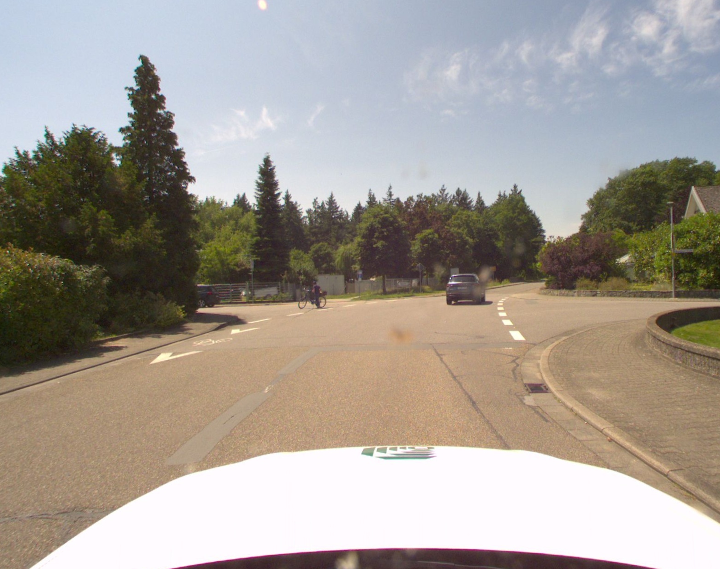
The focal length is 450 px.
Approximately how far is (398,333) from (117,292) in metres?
9.46

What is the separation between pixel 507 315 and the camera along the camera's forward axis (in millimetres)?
15733

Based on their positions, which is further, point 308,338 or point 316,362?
point 308,338

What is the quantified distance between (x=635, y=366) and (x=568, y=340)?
3.01m

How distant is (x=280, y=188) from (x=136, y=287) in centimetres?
2803

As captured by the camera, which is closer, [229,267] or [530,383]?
[530,383]

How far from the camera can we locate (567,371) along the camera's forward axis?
269 inches

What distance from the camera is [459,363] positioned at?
783cm

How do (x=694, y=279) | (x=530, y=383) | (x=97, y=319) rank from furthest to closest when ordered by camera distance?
(x=694, y=279), (x=97, y=319), (x=530, y=383)

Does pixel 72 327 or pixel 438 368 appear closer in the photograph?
pixel 438 368

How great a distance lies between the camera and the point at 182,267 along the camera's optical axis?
2129 cm

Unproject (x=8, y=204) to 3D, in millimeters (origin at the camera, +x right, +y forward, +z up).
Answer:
(-11772, 15964, 2676)

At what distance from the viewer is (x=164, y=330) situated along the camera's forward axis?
1562 cm

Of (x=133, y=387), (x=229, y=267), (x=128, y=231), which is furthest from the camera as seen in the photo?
(x=229, y=267)

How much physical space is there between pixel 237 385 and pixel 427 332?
6.30 meters

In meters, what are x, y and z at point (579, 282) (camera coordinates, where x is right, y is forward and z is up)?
(15.01, 29.44, 0.10)

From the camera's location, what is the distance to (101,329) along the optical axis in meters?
12.3

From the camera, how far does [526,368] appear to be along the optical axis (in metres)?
7.38

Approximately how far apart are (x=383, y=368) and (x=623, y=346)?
484 cm

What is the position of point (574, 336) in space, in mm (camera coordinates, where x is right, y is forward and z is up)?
(5042, 10174, -1207)

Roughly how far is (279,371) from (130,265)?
35.1ft

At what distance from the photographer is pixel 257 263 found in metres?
43.3

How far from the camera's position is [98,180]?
17838mm
